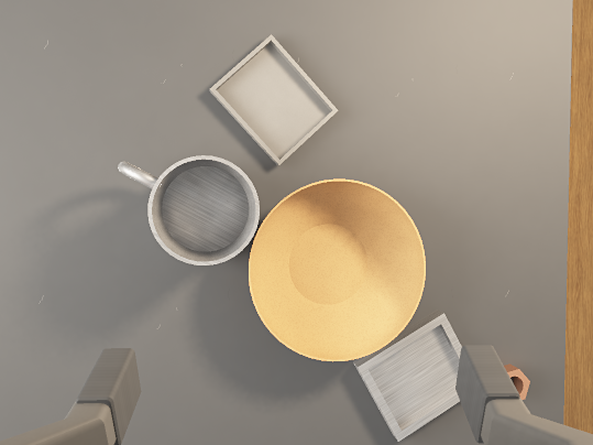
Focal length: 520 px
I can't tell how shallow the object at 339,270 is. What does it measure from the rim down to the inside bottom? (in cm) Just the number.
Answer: 4.4
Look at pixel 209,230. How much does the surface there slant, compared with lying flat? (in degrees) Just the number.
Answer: 0
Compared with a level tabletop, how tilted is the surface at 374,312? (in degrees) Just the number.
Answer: 37
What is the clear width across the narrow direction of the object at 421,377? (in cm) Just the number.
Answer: 7.0
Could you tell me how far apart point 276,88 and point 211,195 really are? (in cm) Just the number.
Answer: 12.0
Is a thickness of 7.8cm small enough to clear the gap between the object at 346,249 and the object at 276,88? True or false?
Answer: False
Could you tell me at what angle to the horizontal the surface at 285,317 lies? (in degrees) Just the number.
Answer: 40
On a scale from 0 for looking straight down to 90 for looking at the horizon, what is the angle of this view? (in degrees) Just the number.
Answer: 10
